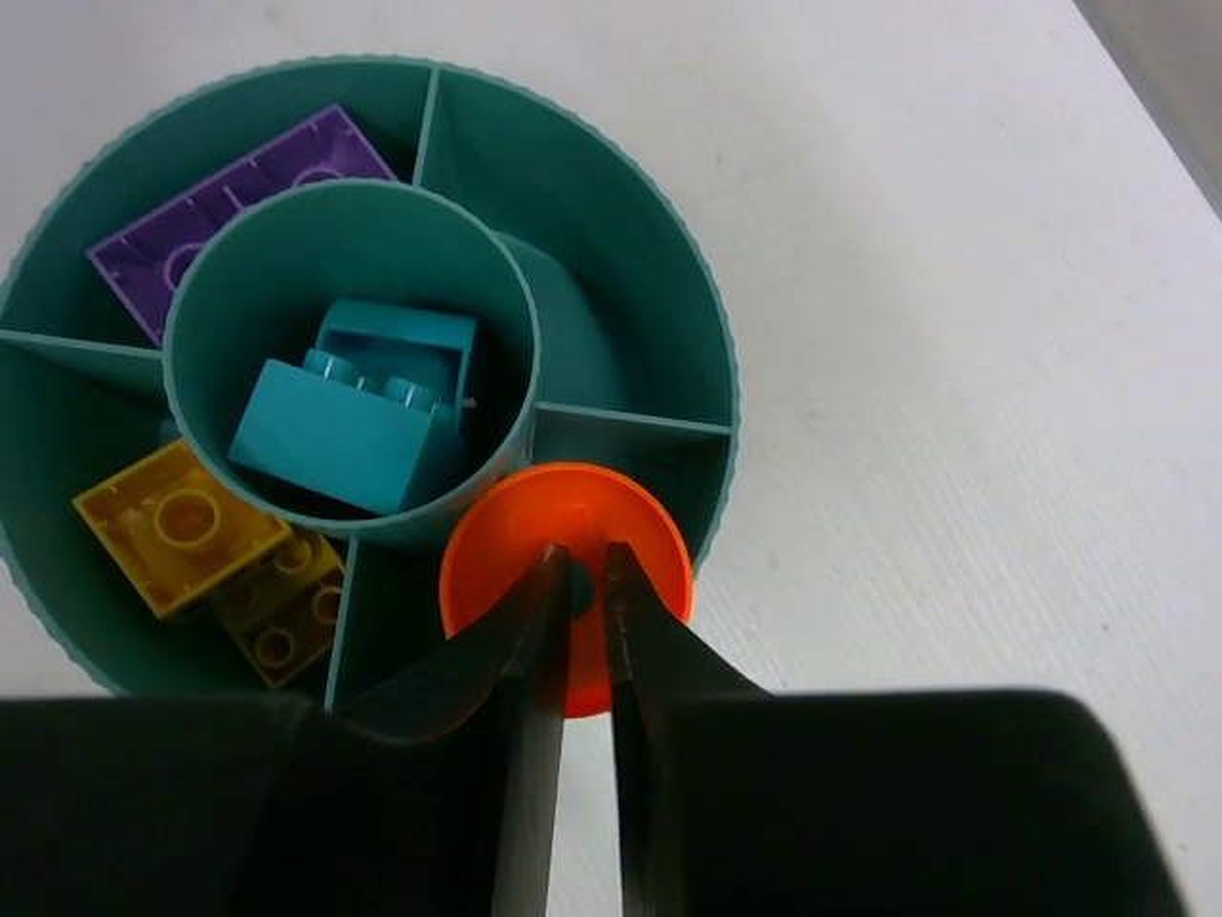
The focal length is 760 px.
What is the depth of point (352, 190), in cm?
13.3
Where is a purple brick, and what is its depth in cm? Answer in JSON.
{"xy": [149, 253], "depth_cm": 16.2}
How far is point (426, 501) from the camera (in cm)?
14.4
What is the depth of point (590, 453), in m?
0.18
